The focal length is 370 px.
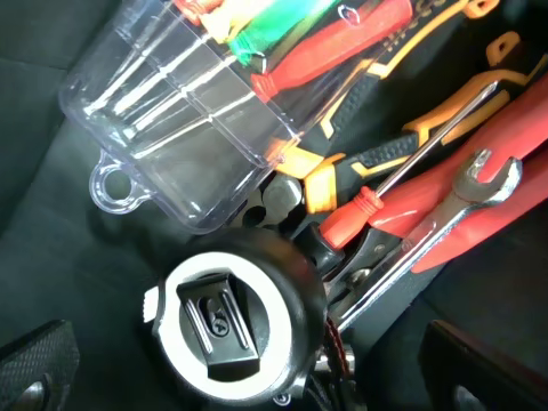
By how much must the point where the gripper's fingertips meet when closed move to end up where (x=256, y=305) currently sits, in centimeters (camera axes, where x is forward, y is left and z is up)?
(0.5, -0.2, 0.7)

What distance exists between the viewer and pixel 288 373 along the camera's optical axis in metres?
0.097

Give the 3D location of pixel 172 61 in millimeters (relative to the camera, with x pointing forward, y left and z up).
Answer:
(119, 33, 47)

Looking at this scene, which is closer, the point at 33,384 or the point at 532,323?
the point at 33,384

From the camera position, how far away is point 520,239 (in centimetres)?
15.0

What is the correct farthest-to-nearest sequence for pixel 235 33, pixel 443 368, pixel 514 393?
pixel 235 33 > pixel 443 368 > pixel 514 393

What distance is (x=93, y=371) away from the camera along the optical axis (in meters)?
0.119

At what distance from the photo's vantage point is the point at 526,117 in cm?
12.1

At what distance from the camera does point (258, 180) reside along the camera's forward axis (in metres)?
0.131

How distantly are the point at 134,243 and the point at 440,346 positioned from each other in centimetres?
11.7

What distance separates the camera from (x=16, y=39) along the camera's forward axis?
0.090 m

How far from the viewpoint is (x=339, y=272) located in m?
0.144

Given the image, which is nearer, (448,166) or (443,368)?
(443,368)

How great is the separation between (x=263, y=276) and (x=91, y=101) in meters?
0.085

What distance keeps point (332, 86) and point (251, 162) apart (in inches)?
1.43

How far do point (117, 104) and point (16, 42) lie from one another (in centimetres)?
3.6

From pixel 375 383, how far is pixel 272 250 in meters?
0.104

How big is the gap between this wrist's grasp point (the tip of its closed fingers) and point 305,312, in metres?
0.017

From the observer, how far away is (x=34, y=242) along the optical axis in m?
0.144

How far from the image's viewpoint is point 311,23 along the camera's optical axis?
0.113 meters

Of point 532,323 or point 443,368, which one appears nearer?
point 443,368

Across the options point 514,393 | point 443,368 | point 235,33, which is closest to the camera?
point 514,393

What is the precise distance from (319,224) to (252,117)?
4.6cm

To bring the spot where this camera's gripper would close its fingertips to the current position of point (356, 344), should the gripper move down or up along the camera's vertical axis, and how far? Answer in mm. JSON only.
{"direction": "down", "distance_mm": 34}

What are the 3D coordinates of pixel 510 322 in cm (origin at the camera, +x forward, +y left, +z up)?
(13.6, -8.4, -4.2)

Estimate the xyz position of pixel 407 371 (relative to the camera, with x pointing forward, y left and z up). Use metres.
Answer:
(0.160, -0.056, -0.070)

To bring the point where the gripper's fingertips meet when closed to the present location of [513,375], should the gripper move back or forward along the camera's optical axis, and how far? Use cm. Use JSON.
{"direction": "back", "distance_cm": 2.7}
